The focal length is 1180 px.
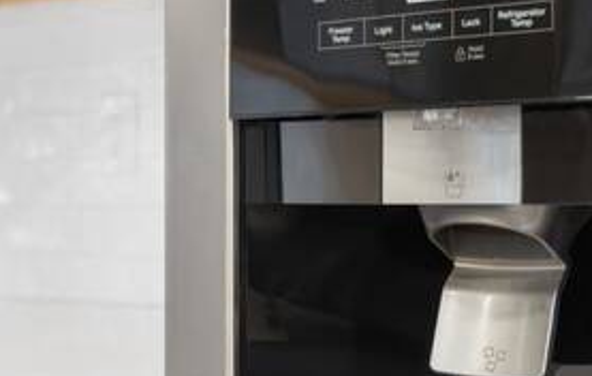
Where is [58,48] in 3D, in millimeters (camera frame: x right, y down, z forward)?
(-351, -207, 1833)

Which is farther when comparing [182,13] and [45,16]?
[45,16]

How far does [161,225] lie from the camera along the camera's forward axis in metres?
1.69

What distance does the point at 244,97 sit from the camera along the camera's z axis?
655mm

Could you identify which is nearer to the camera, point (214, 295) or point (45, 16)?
point (214, 295)

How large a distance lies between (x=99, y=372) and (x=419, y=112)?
58 centimetres

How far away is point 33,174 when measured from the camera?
1.87 meters

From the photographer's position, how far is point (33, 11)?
1873 millimetres

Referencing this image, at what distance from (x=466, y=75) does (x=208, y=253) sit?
0.18 m

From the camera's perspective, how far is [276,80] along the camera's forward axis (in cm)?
64

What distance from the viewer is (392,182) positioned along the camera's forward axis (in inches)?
24.3

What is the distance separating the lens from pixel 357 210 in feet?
2.30

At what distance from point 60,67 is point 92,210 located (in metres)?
0.22

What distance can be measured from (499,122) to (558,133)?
0.03 meters

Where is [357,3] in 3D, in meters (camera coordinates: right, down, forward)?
(0.03, -0.10, 0.62)

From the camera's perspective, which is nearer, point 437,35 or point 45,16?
point 437,35

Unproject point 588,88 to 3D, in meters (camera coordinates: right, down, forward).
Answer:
(0.13, -0.05, 0.53)

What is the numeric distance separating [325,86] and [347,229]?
0.10m

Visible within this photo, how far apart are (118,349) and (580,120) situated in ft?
2.66

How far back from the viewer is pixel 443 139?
597 mm

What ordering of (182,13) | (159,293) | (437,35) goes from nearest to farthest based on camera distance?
(437,35) → (182,13) → (159,293)

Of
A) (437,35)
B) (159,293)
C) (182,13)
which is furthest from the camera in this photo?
(159,293)

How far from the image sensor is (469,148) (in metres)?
0.59
